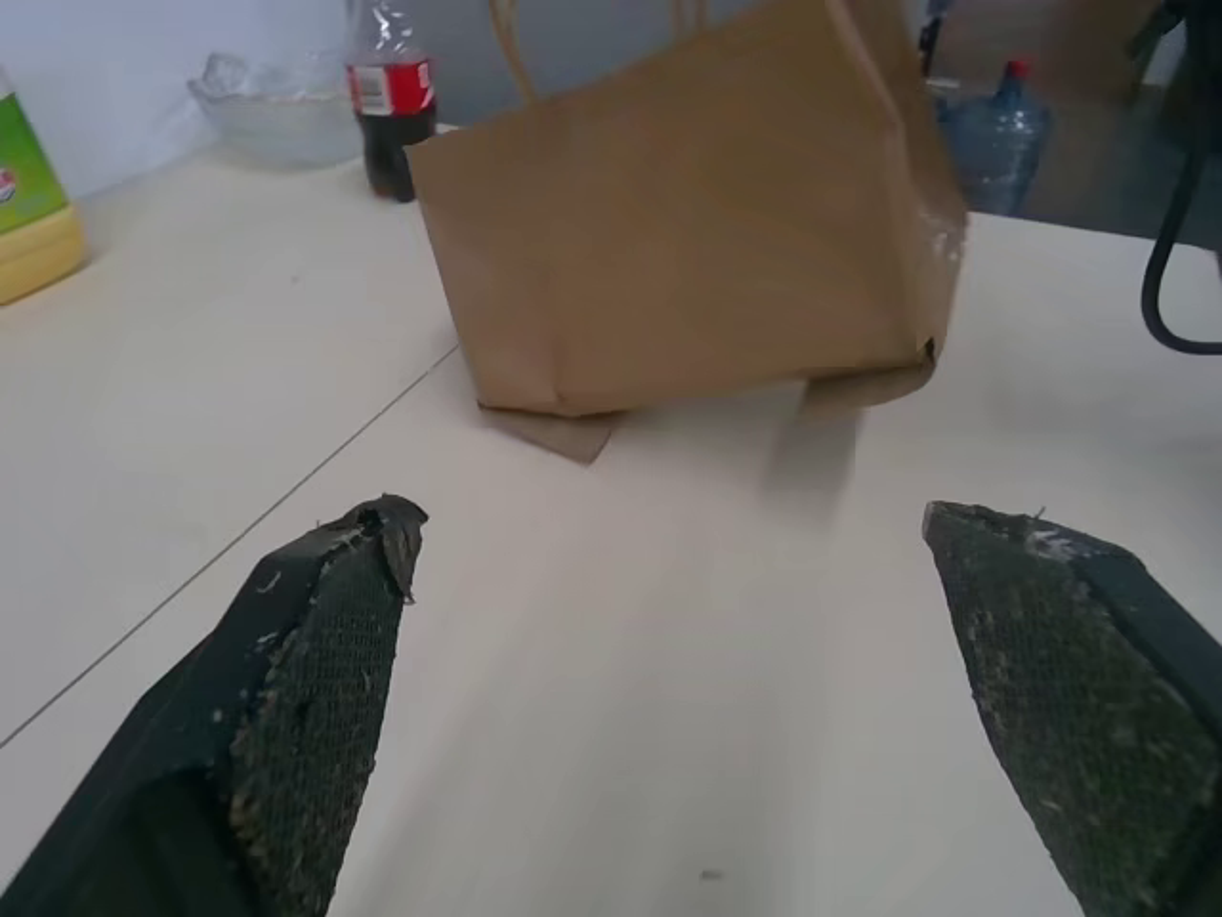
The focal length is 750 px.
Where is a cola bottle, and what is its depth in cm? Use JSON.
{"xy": [388, 65], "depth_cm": 50.4}
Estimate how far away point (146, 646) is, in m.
0.271
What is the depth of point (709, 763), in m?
0.232
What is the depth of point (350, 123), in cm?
59.5
